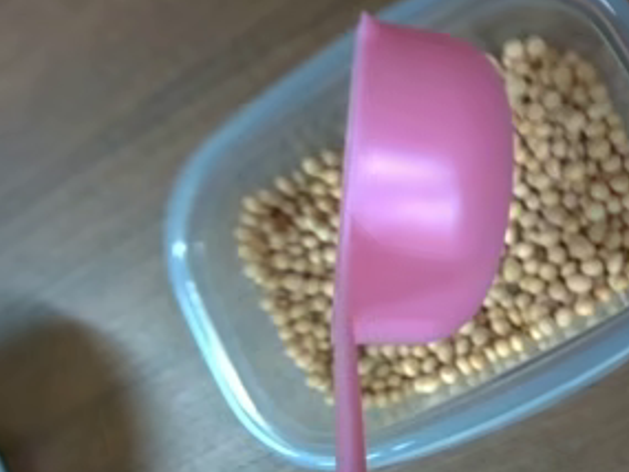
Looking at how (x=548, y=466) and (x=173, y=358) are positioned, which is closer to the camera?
(x=548, y=466)

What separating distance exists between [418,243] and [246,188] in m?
0.124

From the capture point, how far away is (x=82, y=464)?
335mm

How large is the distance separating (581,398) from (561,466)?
27 millimetres

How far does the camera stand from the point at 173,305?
320mm

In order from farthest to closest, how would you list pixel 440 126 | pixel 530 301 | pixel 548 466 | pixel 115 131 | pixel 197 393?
1. pixel 115 131
2. pixel 197 393
3. pixel 548 466
4. pixel 530 301
5. pixel 440 126

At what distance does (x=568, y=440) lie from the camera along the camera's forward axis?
0.252 meters

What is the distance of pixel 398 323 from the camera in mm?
142

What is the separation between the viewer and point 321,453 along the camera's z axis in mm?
213

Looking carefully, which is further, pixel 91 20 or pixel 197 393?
pixel 91 20

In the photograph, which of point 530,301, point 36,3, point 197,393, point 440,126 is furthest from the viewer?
point 36,3

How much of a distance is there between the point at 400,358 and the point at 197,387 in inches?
4.22

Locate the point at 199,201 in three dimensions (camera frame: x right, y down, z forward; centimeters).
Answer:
(-3.6, -1.1, 23.5)

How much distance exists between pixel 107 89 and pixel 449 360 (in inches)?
8.02

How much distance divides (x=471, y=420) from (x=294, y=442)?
5.4cm

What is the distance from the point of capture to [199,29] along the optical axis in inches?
12.67

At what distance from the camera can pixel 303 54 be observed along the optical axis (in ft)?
0.991

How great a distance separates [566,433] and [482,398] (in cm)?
7.5

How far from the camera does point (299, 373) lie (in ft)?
0.791

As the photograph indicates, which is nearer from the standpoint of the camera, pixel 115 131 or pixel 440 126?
pixel 440 126

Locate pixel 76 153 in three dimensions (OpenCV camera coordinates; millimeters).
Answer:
(-109, -38, 345)

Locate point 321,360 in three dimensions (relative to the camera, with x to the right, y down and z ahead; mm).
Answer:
(3, 44, 252)

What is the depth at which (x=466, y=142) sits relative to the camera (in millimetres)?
132
